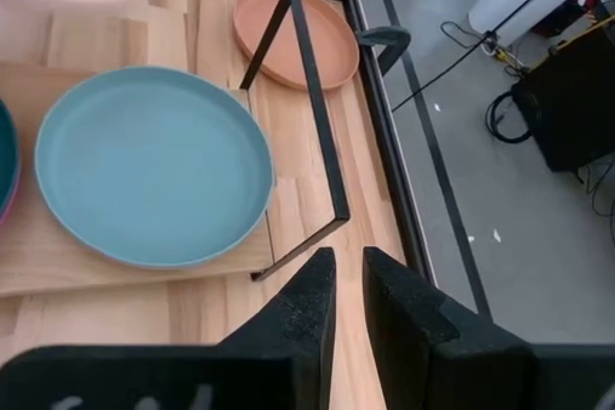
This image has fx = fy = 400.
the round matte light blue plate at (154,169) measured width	18 centimetres.
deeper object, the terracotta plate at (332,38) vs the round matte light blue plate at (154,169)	The terracotta plate.
